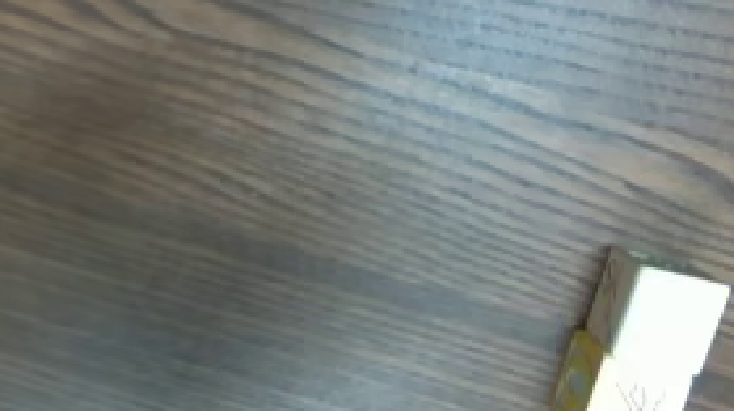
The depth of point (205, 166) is 28 cm.
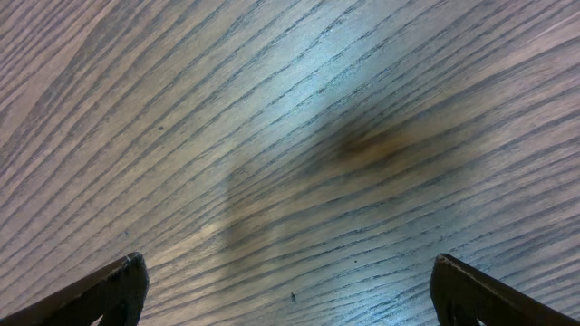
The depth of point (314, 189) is 14 cm.
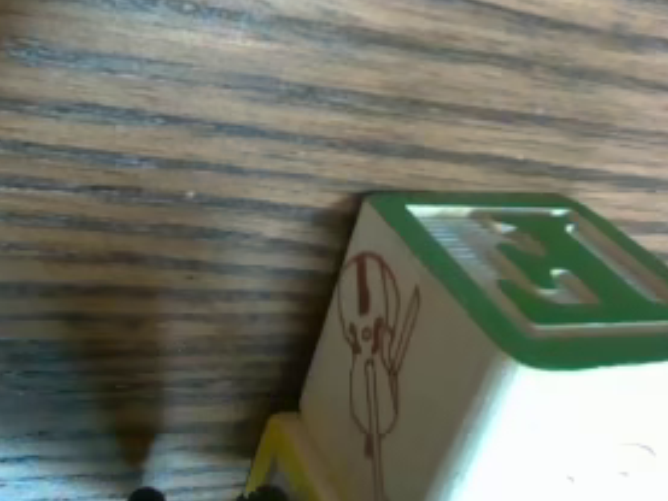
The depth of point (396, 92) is 8 cm.
